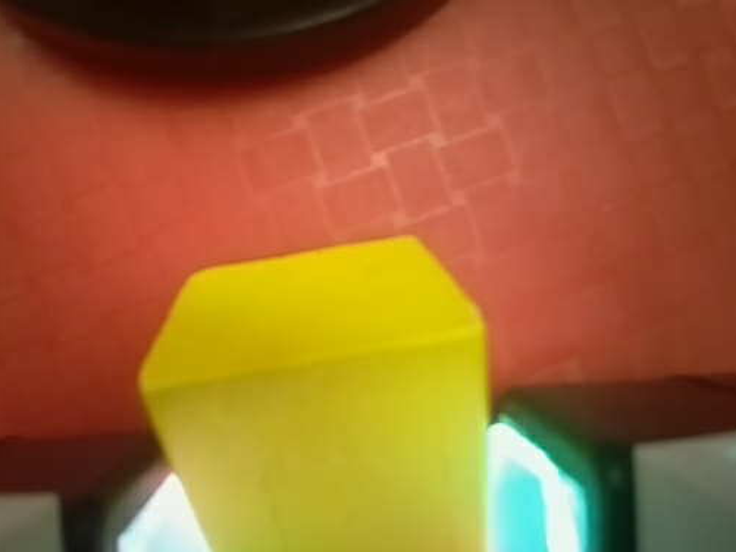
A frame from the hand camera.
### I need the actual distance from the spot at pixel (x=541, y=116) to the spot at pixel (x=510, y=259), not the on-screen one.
Roughly 0.020m.

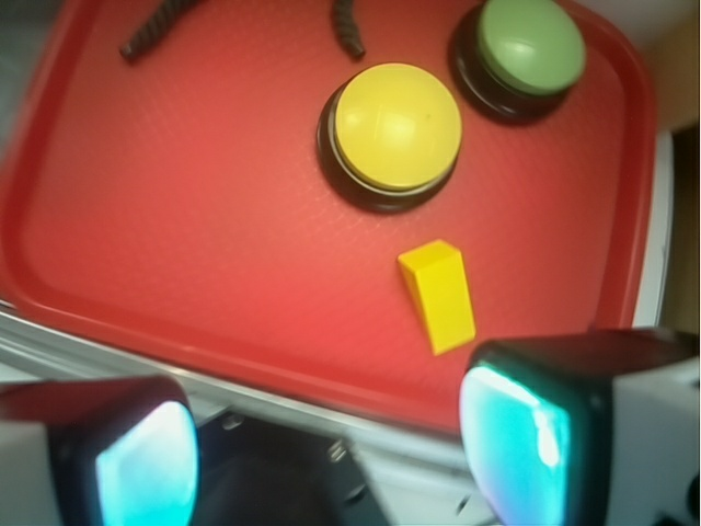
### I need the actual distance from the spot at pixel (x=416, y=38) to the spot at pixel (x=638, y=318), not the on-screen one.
Roughly 0.245m.

